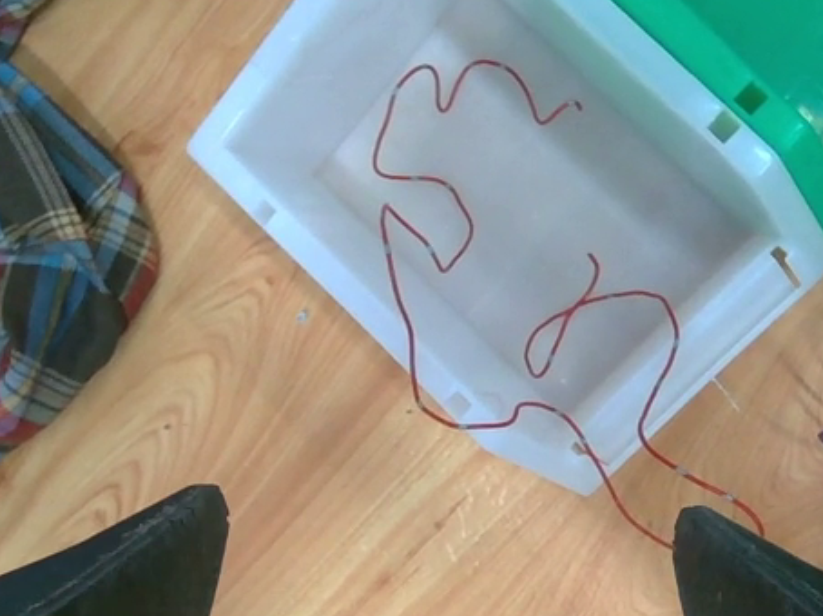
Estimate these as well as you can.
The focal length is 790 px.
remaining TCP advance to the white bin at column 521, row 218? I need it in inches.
7.0 in more.
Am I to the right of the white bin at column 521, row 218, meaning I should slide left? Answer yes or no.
No.
